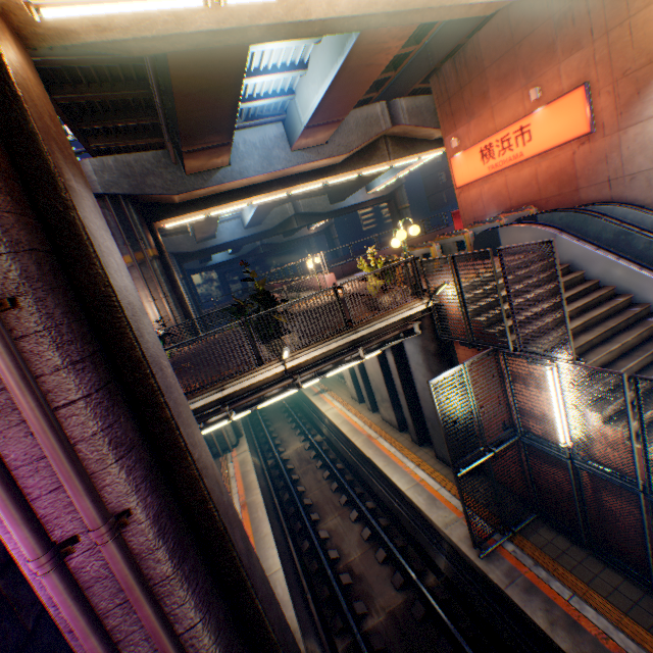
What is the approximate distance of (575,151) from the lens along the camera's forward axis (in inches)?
486

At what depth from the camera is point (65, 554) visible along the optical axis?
333 centimetres

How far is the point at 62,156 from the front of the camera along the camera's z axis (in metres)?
4.26

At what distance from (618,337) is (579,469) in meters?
3.24

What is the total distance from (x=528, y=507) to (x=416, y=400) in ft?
15.5

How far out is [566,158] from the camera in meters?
12.7

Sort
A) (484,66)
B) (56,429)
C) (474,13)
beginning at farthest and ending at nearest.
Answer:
1. (484,66)
2. (474,13)
3. (56,429)

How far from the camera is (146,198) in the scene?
50.8 ft

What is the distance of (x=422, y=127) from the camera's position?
19.6 m

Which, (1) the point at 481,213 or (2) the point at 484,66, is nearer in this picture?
(2) the point at 484,66

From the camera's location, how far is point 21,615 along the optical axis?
4.30 metres

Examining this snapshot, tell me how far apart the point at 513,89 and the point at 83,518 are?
1867cm

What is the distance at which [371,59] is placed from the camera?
434 inches

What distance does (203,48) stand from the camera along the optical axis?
678cm

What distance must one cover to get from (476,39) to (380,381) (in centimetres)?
1535

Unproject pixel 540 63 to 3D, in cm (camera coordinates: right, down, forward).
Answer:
(808, -993, 1234)

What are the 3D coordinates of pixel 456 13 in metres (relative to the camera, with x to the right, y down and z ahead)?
(3.40, -8.17, 8.53)

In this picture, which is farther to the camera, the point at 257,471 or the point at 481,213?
the point at 481,213

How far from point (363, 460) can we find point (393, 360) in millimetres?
5081

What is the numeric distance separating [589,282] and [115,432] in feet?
37.8

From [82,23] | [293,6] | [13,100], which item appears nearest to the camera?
[13,100]

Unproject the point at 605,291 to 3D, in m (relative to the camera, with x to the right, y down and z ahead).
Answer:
(7.49, -0.95, 8.77)

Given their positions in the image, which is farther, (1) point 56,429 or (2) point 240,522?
(2) point 240,522
